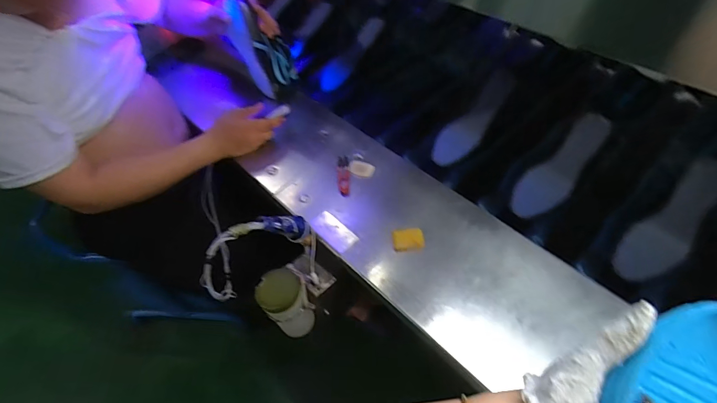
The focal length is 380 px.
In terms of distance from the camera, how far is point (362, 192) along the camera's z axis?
731 mm

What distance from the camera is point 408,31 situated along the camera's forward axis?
1083 millimetres

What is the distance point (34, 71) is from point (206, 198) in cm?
36.5

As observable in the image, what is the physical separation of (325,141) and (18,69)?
51.9cm

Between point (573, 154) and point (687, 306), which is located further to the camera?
point (573, 154)

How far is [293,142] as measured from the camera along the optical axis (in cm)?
85.1

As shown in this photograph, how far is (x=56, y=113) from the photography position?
2.095 feet

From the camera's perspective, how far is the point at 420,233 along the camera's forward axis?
25.37 inches

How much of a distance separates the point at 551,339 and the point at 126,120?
2.822 ft

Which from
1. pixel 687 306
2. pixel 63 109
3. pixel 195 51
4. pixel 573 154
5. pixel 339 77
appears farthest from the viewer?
pixel 195 51

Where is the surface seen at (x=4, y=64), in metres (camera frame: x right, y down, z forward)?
(-0.538, -0.208, 0.583)

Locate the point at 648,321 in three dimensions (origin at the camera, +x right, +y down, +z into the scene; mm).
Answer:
(213, 89, 282)

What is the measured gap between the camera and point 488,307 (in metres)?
0.568

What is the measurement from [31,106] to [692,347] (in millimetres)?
870

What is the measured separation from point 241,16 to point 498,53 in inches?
26.44

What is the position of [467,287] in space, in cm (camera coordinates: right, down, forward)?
(16.7, 13.1, 58.6)

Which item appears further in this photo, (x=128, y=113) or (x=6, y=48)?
(x=128, y=113)

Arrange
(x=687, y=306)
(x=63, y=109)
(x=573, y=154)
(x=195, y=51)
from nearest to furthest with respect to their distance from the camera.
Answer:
1. (x=687, y=306)
2. (x=63, y=109)
3. (x=573, y=154)
4. (x=195, y=51)

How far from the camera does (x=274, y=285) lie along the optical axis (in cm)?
67.2

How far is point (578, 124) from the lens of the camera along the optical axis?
0.750 m

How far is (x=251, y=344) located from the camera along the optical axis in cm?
124.5

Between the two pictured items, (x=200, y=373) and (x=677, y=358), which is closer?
(x=677, y=358)

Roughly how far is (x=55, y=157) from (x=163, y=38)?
0.799 meters
